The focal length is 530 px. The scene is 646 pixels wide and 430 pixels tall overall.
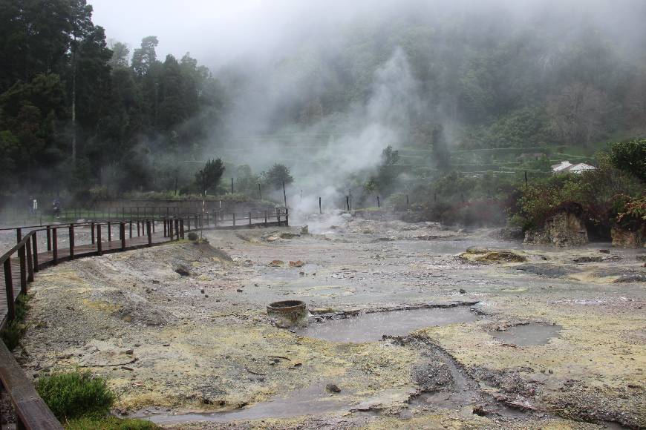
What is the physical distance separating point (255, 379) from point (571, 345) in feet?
14.1

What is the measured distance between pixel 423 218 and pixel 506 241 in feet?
42.8

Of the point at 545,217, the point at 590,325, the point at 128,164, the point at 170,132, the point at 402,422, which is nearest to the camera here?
the point at 402,422

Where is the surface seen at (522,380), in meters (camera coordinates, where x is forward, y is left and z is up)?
(5.95, -2.25, -1.87)

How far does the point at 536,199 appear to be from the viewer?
27.4 meters

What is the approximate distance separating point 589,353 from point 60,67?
54.7 metres

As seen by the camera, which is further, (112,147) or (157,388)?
(112,147)

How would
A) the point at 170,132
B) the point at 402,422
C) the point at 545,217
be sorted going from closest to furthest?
the point at 402,422 < the point at 545,217 < the point at 170,132

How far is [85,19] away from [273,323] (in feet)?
175

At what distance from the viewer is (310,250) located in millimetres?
24156

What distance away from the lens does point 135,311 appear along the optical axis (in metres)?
8.47

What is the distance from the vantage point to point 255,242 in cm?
2772

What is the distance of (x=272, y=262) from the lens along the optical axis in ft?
61.5

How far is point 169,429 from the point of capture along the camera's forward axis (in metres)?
4.84

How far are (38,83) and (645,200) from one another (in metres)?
45.6

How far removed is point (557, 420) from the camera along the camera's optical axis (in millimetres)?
5027

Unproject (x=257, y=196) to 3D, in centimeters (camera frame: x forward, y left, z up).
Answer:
(5341, 666, 192)

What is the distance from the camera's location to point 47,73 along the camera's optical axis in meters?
48.8

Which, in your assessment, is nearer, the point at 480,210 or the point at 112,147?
the point at 480,210

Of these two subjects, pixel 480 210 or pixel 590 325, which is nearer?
pixel 590 325

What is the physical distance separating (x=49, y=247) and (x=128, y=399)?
29.8 ft

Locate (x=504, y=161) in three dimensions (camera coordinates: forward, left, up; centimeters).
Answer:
(7231, -2490, 738)

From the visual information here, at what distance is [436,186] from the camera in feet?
156
